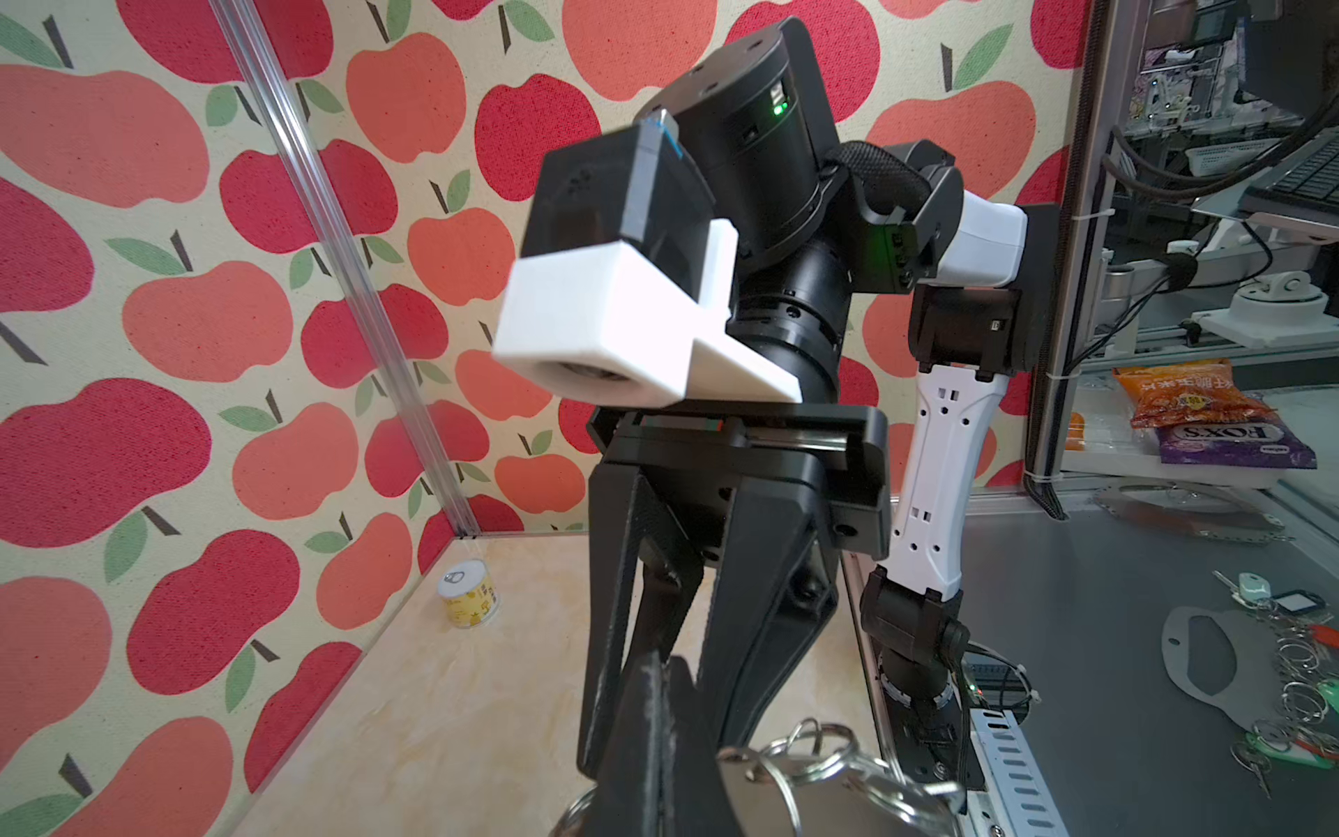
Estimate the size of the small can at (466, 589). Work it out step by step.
Physical size ~ 9.2 cm
Edge pixels: (456, 565), (480, 623)
Apparent size = sqrt((480 - 456)**2 + (623 - 565)**2) = 63 px
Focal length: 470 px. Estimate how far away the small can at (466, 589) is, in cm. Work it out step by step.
Distance from the camera = focal length * physical size / apparent size = 470 * 9.2 / 63 = 68.6 cm
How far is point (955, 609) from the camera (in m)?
0.441
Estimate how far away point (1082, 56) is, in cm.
50.8
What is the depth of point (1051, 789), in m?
0.413
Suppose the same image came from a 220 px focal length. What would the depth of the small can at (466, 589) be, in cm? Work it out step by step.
Distance from the camera = focal length * physical size / apparent size = 220 * 9.2 / 63 = 32.1 cm
